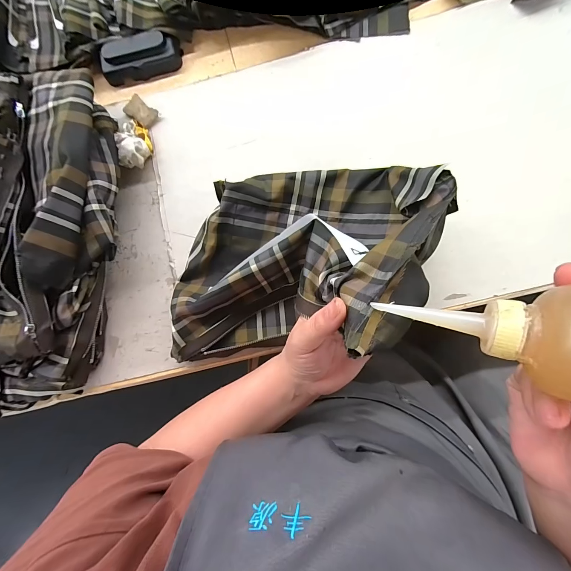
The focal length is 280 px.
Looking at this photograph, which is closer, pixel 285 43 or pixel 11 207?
pixel 11 207

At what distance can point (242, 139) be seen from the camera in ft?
1.202

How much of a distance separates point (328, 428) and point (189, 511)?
0.152 metres

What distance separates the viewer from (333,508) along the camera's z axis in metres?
0.173

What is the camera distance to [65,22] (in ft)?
1.187

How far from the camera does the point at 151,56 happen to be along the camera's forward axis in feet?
1.216

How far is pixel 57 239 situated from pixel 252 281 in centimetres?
20.0

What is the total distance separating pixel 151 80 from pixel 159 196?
6.88 inches

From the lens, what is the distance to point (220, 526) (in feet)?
0.561

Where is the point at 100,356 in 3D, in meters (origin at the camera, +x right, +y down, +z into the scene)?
(-0.218, 0.084, 0.327)

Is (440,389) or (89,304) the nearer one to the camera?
(89,304)

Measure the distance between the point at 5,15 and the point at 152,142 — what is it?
26.4 cm

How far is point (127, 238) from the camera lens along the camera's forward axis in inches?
13.96

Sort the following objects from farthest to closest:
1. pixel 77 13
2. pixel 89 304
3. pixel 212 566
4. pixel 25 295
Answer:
pixel 77 13
pixel 89 304
pixel 25 295
pixel 212 566

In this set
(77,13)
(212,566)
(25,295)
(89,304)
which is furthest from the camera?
(77,13)

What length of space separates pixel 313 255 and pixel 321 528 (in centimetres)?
18.5

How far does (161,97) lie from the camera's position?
37.9 cm

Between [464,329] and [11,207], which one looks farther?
[11,207]

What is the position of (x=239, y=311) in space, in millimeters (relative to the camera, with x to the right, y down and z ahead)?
(-52, 30, 314)

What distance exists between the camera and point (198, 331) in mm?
307

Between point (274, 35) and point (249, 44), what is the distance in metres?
0.038

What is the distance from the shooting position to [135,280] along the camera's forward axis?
34.5cm

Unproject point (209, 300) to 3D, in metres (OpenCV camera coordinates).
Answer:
(-0.078, 0.015, 0.284)
